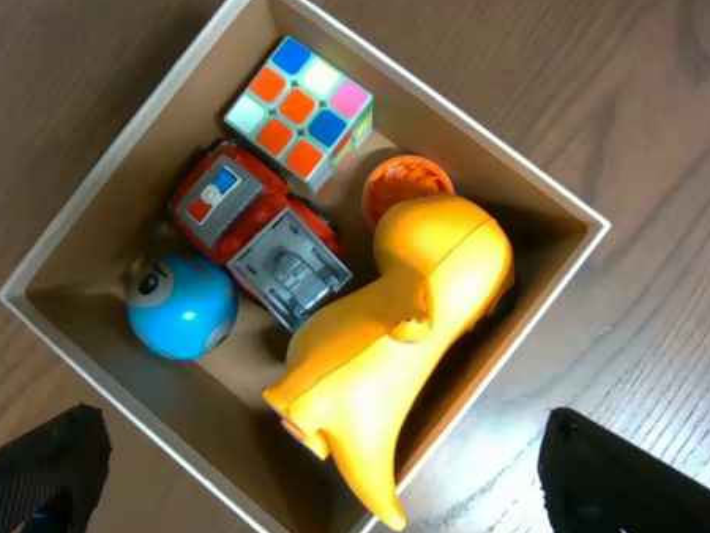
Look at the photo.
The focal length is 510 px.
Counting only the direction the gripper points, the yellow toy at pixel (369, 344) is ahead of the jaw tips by 10 cm.
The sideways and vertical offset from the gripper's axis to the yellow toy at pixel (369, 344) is 2 cm right and 5 cm down.
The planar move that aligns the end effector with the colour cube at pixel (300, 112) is 1 cm left and 2 cm up.
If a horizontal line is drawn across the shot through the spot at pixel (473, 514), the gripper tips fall above it.
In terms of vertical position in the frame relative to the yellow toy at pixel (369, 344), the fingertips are further down.
